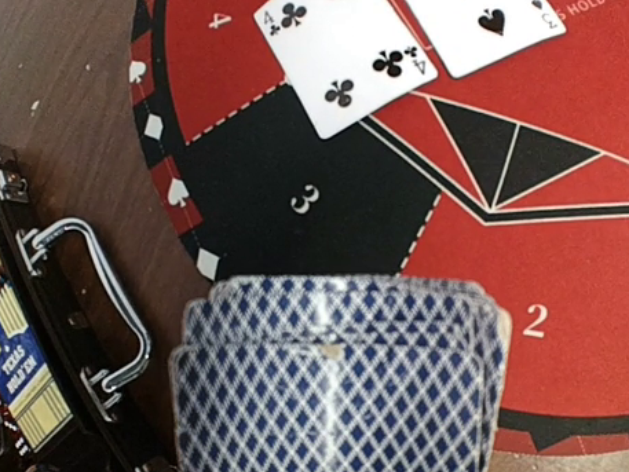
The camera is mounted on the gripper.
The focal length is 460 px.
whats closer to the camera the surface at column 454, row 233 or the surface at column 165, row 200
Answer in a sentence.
Depth-wise, of the surface at column 454, row 233 and the surface at column 165, row 200, the nearer is the surface at column 454, row 233.

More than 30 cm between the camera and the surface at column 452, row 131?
No.

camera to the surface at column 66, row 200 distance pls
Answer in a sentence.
Along the camera's viewing axis, the surface at column 66, row 200 is 26.5 cm out.

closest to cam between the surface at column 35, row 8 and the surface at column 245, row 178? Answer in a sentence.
Measured from the camera, the closer of the surface at column 35, row 8 and the surface at column 245, row 178 is the surface at column 245, row 178.

